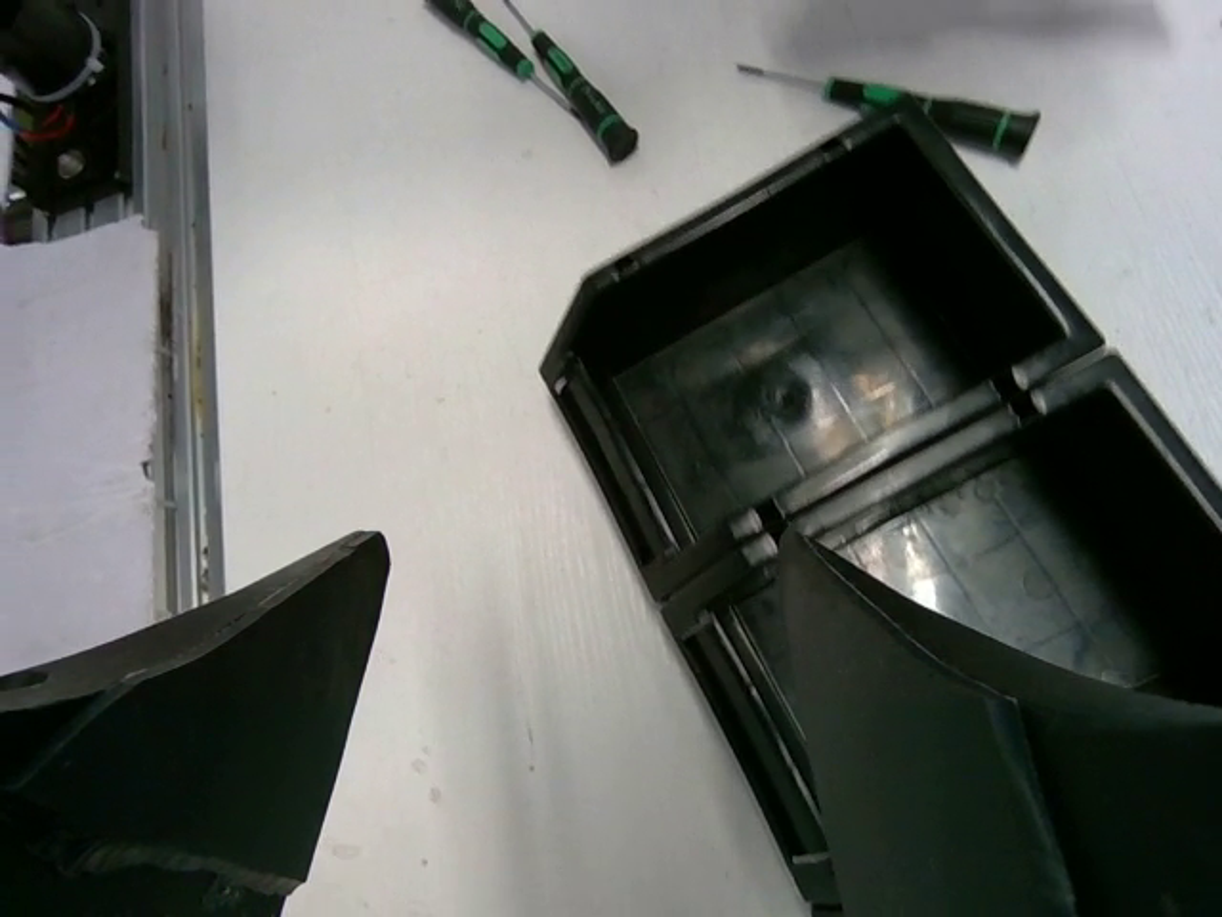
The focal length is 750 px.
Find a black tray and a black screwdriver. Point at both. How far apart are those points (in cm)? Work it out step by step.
Black tray: pixel (854, 306), depth ≈ 34.4 cm
Black screwdriver: pixel (995, 128), depth ≈ 33.6 cm
Gap in the image plane ≈ 10.1 cm
Depth gap = 34.4 - 33.6 = 0.8 cm
Straight-line distance = √(gap in the image plane² + depth gap²) = √(10.1² + 0.8²) = 10.1 cm
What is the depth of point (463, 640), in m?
0.35
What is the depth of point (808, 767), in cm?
27.3
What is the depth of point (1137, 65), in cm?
33.8
